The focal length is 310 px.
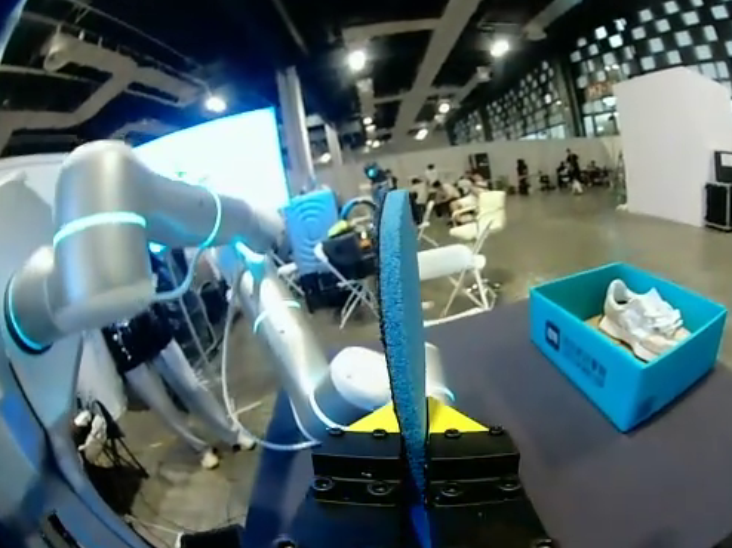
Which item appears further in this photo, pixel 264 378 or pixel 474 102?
pixel 474 102

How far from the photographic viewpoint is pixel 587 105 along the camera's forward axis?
16.418 feet

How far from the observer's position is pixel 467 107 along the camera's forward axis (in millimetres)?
6322

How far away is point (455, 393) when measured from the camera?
58.4 cm

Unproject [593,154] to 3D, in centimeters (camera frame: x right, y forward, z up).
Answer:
(514.4, 544.8, 289.7)

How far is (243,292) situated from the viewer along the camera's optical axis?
56.4cm

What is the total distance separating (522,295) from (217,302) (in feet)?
11.507

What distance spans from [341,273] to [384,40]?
5.223 m

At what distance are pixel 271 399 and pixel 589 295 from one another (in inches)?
81.00

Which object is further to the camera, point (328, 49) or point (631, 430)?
point (328, 49)

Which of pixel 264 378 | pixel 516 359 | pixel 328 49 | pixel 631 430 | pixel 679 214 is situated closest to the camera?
pixel 631 430

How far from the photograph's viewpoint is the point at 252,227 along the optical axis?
22.12 inches

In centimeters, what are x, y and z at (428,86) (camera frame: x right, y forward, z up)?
(124.6, 601.1, 423.8)

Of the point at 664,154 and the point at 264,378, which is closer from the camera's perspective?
the point at 264,378

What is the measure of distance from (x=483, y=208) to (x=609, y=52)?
5656 millimetres

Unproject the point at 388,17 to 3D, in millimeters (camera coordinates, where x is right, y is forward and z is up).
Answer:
(174, 4364, 4805)

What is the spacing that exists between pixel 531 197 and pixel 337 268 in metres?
5.618

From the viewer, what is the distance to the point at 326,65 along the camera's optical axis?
539.2 centimetres

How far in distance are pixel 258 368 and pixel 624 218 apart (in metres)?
6.051

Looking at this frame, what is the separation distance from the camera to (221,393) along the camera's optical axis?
7.029ft

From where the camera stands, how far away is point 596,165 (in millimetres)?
5504

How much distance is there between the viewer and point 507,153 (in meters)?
6.331

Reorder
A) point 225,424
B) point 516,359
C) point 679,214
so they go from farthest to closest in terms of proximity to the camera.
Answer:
point 679,214
point 225,424
point 516,359
